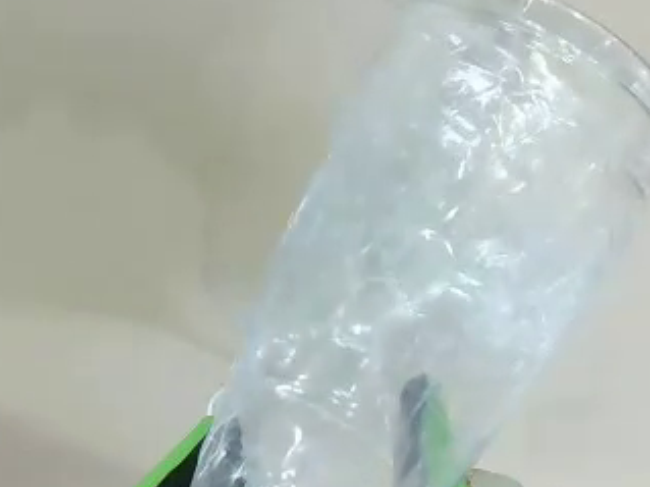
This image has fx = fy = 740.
Point x=66, y=404 sits deeper in the scene than point x=410, y=392, by 74 millimeters.
The picture puts point x=628, y=363 at a depth of 234 millimeters.
The distance between the camera and point x=296, y=459 comes out to 117 millimeters.
